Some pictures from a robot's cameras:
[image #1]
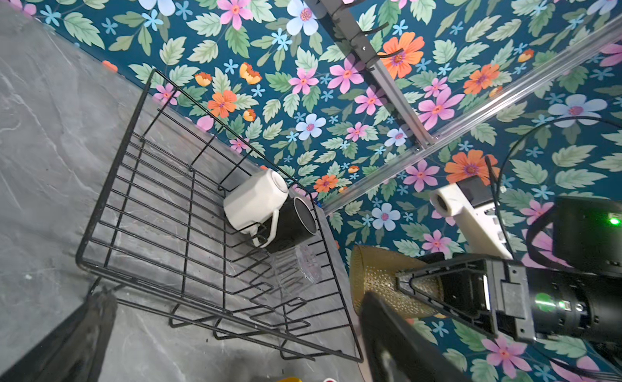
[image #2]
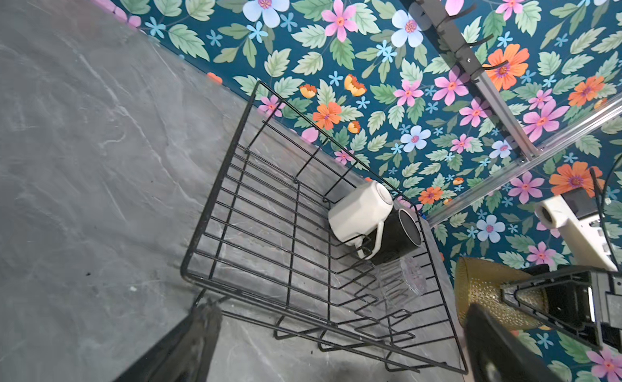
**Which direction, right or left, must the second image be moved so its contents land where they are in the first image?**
left

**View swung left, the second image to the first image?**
no

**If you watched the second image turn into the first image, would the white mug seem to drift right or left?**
left

